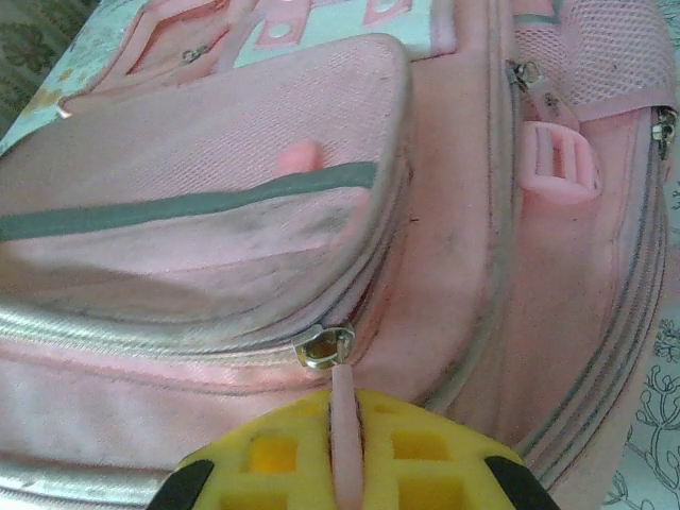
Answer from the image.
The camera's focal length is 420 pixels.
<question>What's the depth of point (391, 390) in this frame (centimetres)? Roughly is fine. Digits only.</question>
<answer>10</answer>
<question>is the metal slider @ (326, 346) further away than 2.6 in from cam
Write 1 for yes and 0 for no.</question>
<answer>1</answer>
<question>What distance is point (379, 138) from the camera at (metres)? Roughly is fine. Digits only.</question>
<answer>0.12</answer>
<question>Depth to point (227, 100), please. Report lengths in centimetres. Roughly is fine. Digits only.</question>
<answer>16</answer>
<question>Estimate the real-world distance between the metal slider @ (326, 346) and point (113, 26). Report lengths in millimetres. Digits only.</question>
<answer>633</answer>
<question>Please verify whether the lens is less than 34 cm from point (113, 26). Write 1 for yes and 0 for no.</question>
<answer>0</answer>
